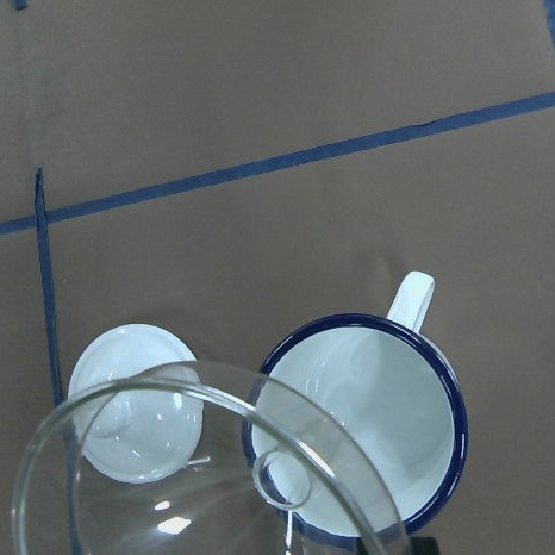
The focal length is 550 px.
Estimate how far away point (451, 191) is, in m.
0.362
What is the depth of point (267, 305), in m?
0.384
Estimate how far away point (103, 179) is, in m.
0.419
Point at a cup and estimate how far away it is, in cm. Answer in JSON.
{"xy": [369, 369], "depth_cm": 34.8}
